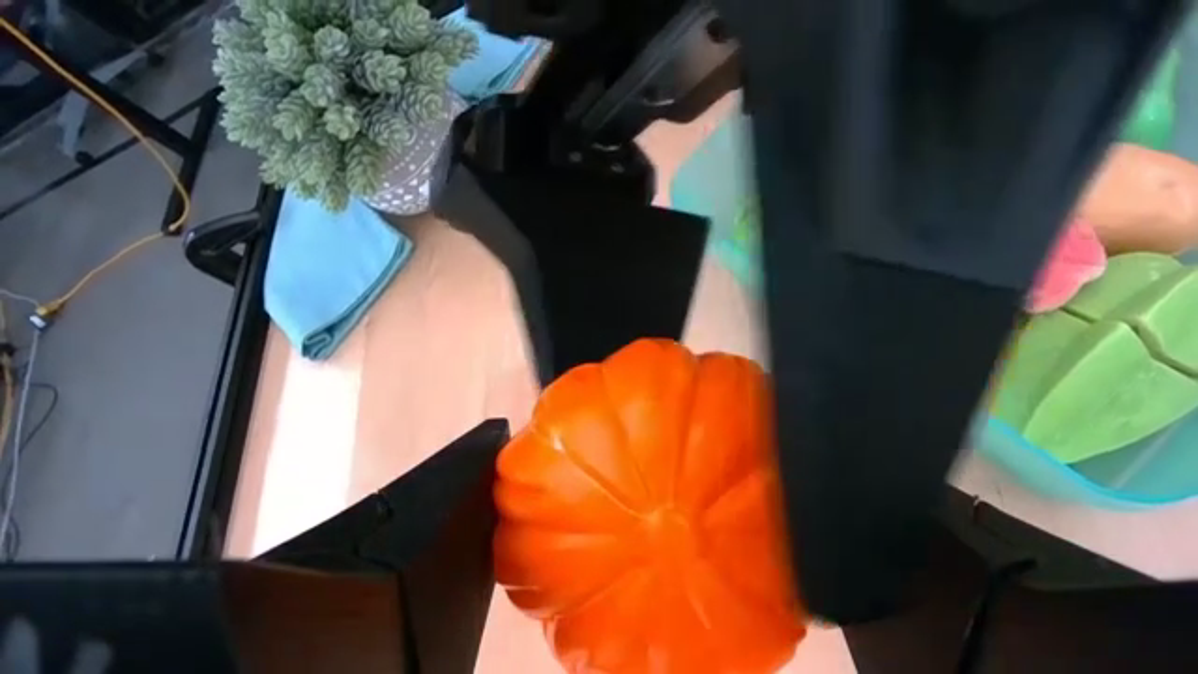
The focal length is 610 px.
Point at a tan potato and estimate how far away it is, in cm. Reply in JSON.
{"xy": [1137, 205], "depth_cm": 19.3}
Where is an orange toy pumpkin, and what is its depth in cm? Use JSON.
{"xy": [642, 564], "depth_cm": 7.0}
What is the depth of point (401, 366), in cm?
36.3
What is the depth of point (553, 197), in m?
0.118
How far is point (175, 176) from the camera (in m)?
2.470
